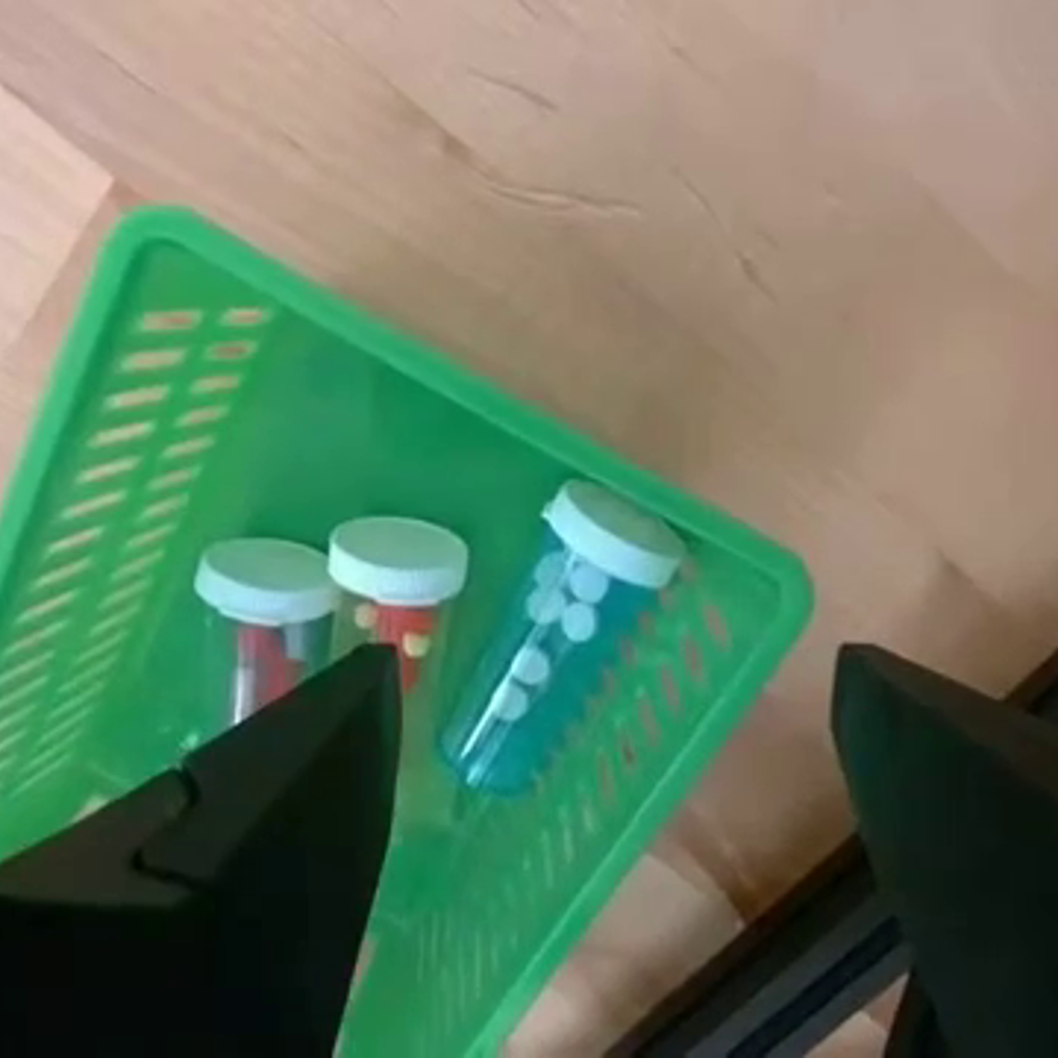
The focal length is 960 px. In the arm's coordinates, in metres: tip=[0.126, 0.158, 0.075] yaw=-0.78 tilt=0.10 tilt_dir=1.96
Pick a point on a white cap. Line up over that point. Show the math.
White cap: pixel (618, 539)
Going straight down, the gripper lands at: (634, 501)
Gap right in the image ≈ -0.003 m
Gap up in the image ≈ -0.006 m
Image right, in the arm's axes = (cos(yaw), sin(yaw)) = (cos(-0.78), sin(-0.78)) = (0.711, -0.703)
Image up, in the arm's axes = (-sin(yaw), cos(yaw)) = (0.703, 0.711)
Move = gap right × image right + gap up × image up = -0.003 × (0.711, -0.703) + (-0.006) × (0.703, 0.711) = (-0.006, -0.002) m
New position = tip + move = (0.126, 0.158) + (-0.006, -0.002) = (0.120, 0.156) m
Distance to move = √((-0.006)² + (-0.002)²) = 0.006 m
Lined up before moving (within 0.02 m)? 0.006 < 0.02, so yes
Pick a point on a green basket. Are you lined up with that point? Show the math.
Green basket: pixel (254, 415)
Going straight down, the gripper lands at: (634, 501)
Gap right in the image ≈ -0.077 m
Gap up in the image ≈ 0.011 m
Image right, in the arm's axes = (cos(yaw), sin(yaw)) = (cos(-0.78), sin(-0.78)) = (0.711, -0.703)
Image up, in the arm's axes = (-sin(yaw), cos(yaw)) = (0.703, 0.711)
Move = gap right × image right + gap up × image up = -0.077 × (0.711, -0.703) + 0.011 × (0.703, 0.711) = (-0.047, 0.062) m
New position = tip + move = (0.126, 0.158) + (-0.047, 0.062) = (0.079, 0.220) m
Distance to move = √((-0.047)² + 0.062²) = 0.078 m
Lined up (within 0.02 m)? 0.078 ≥ 0.02, so no
